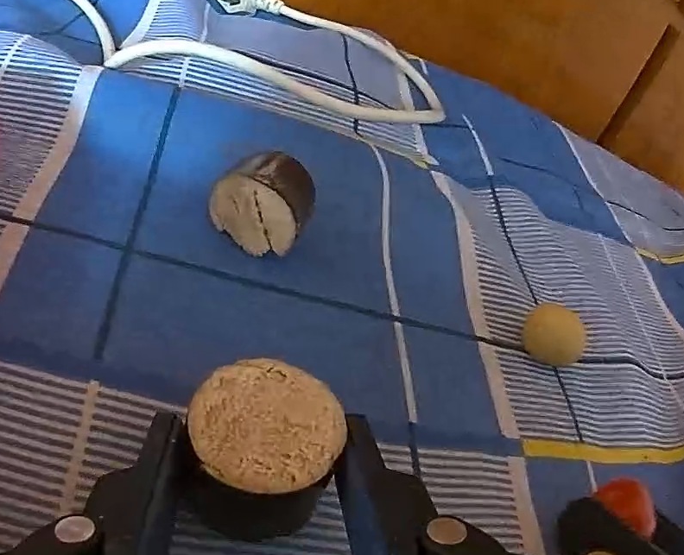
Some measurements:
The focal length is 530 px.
**How far off is the surface at (288, 407) from whoever took this picture?**
110 millimetres

**How far off is the surface at (521, 507) from whoever took this picture?**
153 millimetres

**How far off is the surface at (34, 345) from whoever took this picture?**
122 millimetres

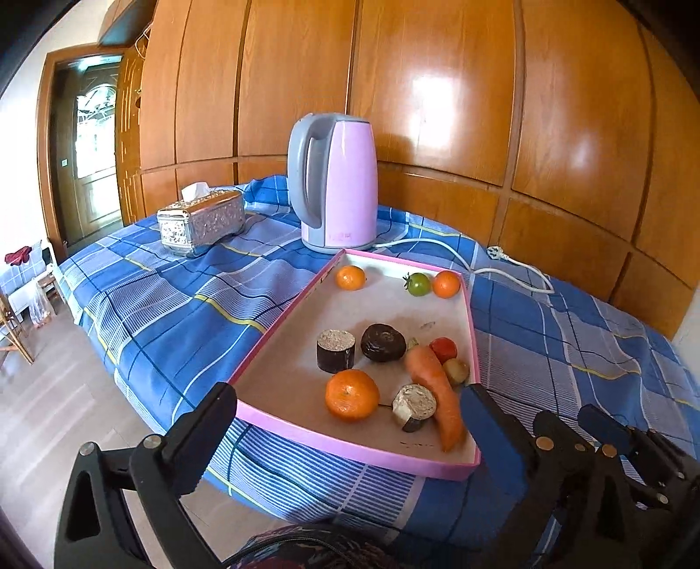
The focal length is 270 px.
**How far off is the surface at (276, 261) from whoever took this picture?**
420 millimetres

**How far off is the surface at (481, 102) from whoever took this picture?**
397 millimetres

**How far off is the surface at (421, 518) from whoever took this picture?**
132 millimetres

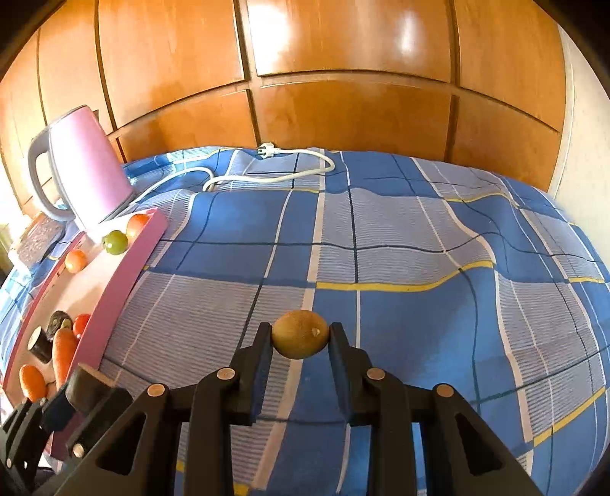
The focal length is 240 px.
**How far off is the surface at (450, 214) from whoever took this picture?**
244 millimetres

**How far off is the surface at (421, 203) from whoever took this picture?**
262 millimetres

**How far off is the surface at (336, 166) from whoever took this picture?**
339 millimetres

